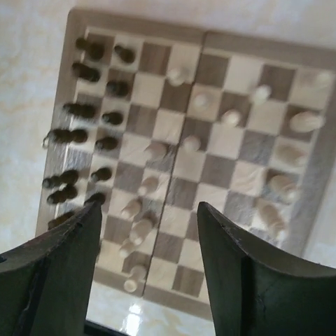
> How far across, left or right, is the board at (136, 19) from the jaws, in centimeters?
1.6 centimeters left
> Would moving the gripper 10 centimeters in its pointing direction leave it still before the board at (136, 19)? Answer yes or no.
yes
